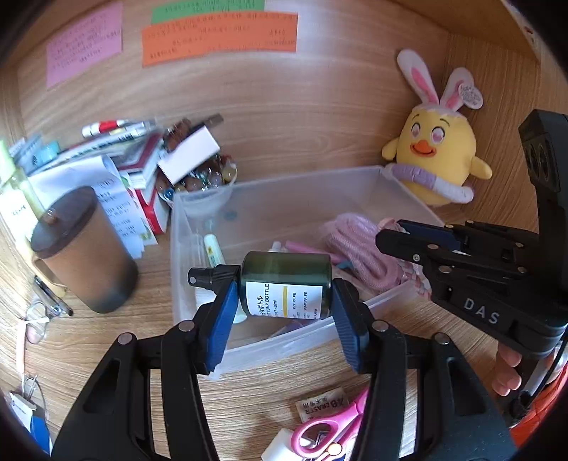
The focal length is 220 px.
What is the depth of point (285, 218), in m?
0.272
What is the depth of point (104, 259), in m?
0.151
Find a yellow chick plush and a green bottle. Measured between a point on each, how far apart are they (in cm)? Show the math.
Yellow chick plush: at (435, 148), depth ~ 25.9 cm
Green bottle: at (290, 285), depth ~ 11.0 cm
Difference in the image plane ~ 27.6 cm
Depth difference = 25.9 - 11.0 = 14.9 cm
Straight-line distance = sqrt(difference in the image plane**2 + depth difference**2) = sqrt(27.6**2 + 14.9**2) = 31.4 cm
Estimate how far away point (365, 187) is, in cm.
28.1
